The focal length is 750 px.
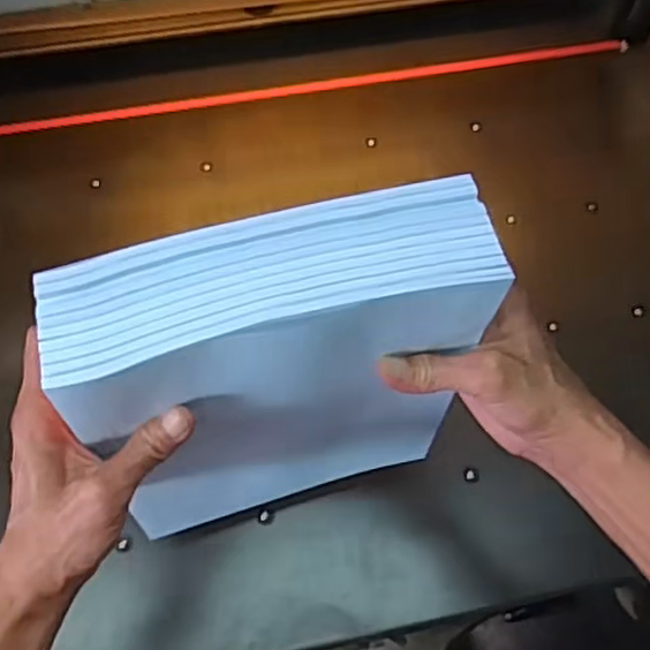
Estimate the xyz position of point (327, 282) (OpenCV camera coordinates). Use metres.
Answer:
(0.001, -0.020, 0.351)

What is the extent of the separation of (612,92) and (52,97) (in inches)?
26.01

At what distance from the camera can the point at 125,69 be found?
0.933 m

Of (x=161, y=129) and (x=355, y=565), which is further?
(x=161, y=129)

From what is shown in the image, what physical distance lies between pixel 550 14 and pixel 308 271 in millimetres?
714

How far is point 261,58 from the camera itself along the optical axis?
96.9 cm

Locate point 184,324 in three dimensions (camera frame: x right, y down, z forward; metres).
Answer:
(-0.063, 0.000, 0.339)

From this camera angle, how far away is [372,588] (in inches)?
23.78

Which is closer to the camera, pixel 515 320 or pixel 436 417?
pixel 515 320

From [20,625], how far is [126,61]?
2.448 feet

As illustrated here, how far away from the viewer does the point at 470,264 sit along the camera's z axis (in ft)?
1.161

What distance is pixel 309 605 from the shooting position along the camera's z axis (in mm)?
588

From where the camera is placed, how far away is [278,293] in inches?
13.70

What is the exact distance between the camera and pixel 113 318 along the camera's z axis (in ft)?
1.098

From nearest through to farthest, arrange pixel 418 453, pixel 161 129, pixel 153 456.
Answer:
pixel 153 456
pixel 418 453
pixel 161 129

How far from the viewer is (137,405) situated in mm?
358

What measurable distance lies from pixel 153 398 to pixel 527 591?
441 millimetres

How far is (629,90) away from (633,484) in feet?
1.822

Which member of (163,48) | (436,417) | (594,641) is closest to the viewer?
(436,417)

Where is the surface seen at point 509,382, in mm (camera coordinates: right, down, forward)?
(96, 29, 396)

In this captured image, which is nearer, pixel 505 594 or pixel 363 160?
pixel 505 594

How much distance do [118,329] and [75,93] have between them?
27.29 inches

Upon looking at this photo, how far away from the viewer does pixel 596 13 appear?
0.884m
